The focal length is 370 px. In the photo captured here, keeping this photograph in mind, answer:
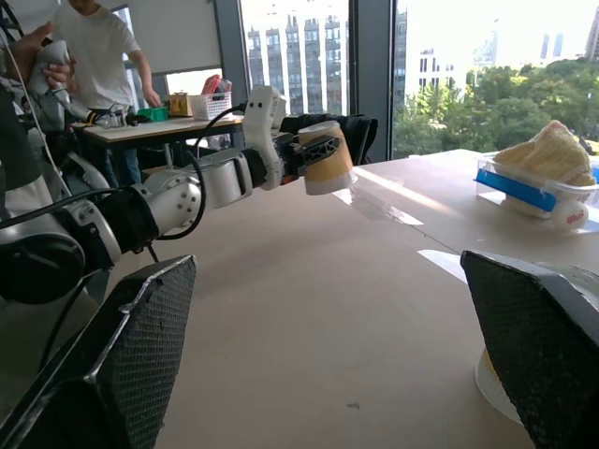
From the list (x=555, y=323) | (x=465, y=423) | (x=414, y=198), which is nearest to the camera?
(x=555, y=323)

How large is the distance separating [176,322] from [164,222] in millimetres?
294

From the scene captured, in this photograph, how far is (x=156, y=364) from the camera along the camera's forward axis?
7.4 cm

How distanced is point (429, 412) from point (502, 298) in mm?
186

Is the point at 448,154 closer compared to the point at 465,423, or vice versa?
the point at 465,423

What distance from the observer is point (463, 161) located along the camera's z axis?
0.773m

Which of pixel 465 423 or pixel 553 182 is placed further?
pixel 553 182

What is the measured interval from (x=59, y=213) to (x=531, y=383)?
344 millimetres

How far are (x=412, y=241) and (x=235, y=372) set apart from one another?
275 millimetres

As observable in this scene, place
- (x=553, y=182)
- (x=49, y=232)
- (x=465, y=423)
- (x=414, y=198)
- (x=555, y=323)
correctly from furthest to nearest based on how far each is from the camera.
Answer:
1. (x=414, y=198)
2. (x=553, y=182)
3. (x=49, y=232)
4. (x=465, y=423)
5. (x=555, y=323)

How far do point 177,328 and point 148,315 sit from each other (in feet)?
0.044

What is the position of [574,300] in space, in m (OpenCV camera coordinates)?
(0.052, 0.014, 0.068)

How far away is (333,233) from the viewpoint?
0.494 metres

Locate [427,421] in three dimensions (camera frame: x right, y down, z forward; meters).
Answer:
(0.083, 0.122, 0.227)

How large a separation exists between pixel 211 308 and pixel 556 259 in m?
0.360

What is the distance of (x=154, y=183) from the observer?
36.9 cm

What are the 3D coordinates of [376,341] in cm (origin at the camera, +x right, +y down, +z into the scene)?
(6.7, 9.4, 29.8)

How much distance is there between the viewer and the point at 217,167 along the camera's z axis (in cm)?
39.0

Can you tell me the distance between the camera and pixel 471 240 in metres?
0.447

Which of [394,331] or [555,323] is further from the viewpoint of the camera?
[394,331]

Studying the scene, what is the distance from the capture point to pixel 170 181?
14.57 inches

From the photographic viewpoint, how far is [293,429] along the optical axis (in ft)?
0.755

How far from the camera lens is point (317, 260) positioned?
1.408ft
